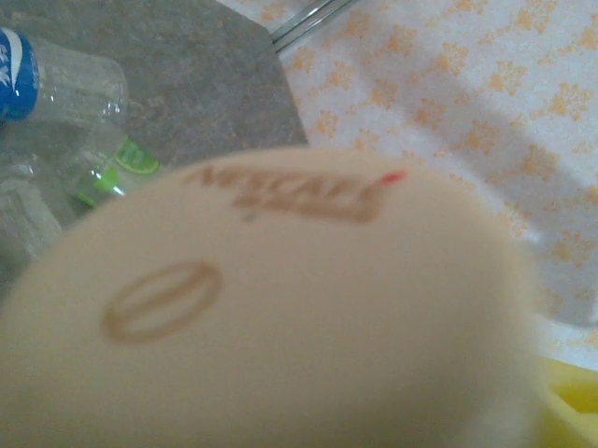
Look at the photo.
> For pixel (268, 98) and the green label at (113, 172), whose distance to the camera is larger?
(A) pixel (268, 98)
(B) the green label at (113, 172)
(A) pixel (268, 98)
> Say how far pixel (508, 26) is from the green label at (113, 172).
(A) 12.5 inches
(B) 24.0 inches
(B) 24.0 inches
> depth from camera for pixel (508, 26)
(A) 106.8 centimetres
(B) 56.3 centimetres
(B) 56.3 centimetres
